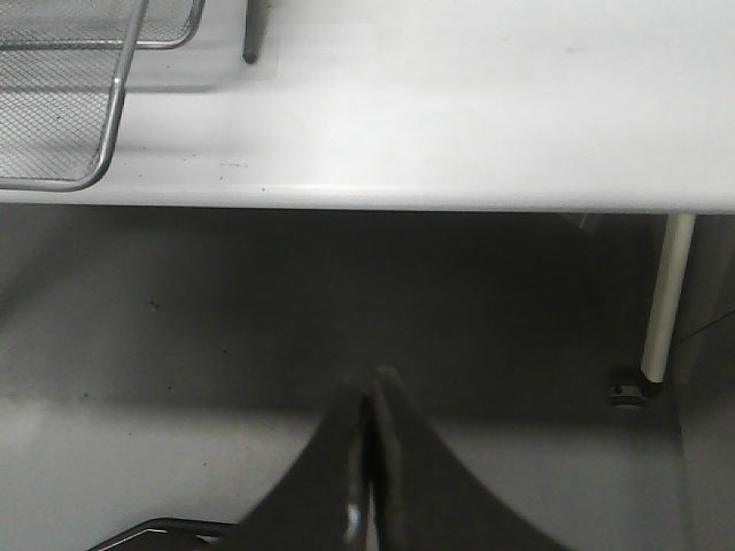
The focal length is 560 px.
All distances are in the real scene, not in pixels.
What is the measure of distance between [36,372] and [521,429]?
0.848 m

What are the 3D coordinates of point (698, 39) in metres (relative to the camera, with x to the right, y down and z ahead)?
(0.242, -0.166, 0.419)

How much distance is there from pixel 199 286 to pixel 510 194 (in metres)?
0.791

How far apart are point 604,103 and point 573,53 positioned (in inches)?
1.94

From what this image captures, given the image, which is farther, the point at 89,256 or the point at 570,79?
the point at 89,256

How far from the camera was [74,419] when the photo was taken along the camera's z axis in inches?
38.29

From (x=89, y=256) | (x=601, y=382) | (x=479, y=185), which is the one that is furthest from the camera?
(x=89, y=256)

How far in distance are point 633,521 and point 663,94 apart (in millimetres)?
716

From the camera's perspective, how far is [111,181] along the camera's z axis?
0.399 m

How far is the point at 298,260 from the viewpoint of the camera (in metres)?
1.050

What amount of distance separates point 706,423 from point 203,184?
0.792 meters

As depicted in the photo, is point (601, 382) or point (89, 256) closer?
point (601, 382)

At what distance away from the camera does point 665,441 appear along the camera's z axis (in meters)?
0.901

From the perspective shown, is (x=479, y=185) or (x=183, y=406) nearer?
(x=479, y=185)

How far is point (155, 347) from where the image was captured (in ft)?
3.312

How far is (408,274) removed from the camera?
40.47 inches

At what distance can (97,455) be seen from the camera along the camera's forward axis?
95.0 cm

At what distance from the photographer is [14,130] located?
1.389 ft

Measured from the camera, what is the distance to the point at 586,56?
1.374 feet

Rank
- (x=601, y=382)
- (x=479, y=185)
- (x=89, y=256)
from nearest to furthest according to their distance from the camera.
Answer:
(x=479, y=185)
(x=601, y=382)
(x=89, y=256)

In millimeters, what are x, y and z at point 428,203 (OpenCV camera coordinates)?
(39, -41, 382)

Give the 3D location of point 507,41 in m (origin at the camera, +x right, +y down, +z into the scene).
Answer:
(0.102, -0.168, 0.429)

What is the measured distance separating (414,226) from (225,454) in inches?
20.34
